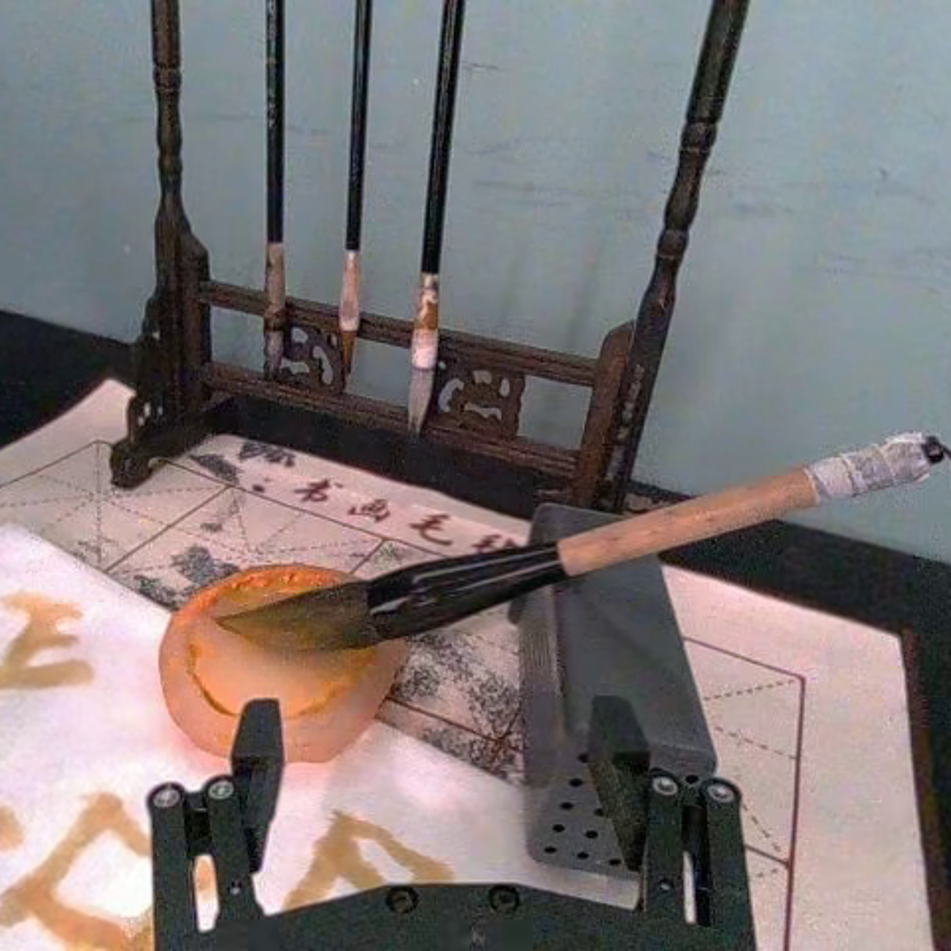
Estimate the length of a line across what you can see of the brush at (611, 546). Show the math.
Actual size ≈ 23.9 cm
Endpoints: (255, 641), (940, 459)
Apparent size = sqrt((940 - 255)^2 + (641 - 459)^2) = 709 px
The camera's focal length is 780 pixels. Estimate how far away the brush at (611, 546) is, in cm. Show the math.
Depth = focal length * actual size / apparent size = 780 * 23.9 / 709 = 26.3 cm
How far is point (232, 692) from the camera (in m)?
0.28
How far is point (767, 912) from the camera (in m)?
0.24
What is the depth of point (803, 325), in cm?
41.1
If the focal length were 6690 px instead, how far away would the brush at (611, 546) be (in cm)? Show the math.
Depth = focal length * actual size / apparent size = 6690 * 23.9 / 709 = 225.5 cm
